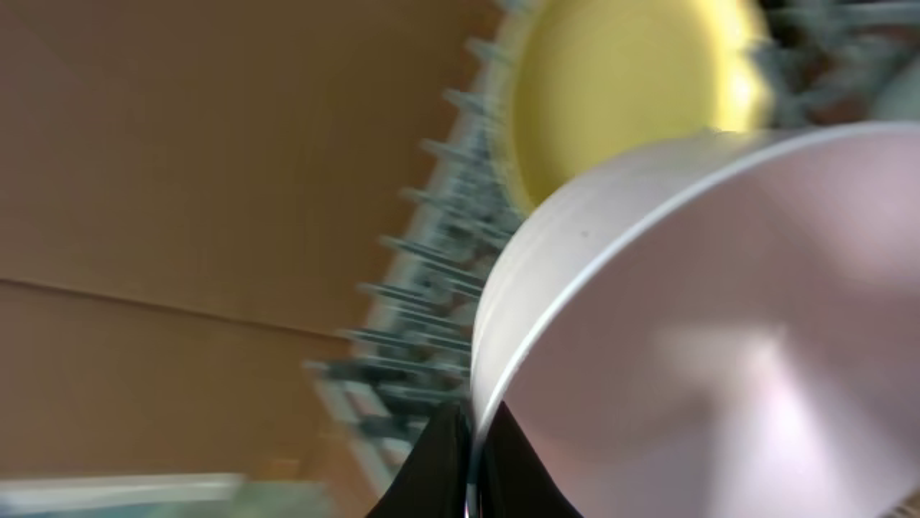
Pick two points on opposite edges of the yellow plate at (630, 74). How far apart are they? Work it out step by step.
True size ~ 15.9 cm
Edge pixels: (499, 120), (759, 23)
Apparent size = sqrt((759 - 499)**2 + (120 - 23)**2) = 278 px
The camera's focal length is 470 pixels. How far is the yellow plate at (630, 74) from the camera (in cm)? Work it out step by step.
Depth = focal length * true size / apparent size = 470 * 15.9 / 278 = 26.9 cm
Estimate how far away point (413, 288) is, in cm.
51.6
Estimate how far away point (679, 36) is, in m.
0.273
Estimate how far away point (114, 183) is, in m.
0.425
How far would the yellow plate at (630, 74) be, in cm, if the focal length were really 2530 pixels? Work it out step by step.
Depth = focal length * true size / apparent size = 2530 * 15.9 / 278 = 144.7 cm
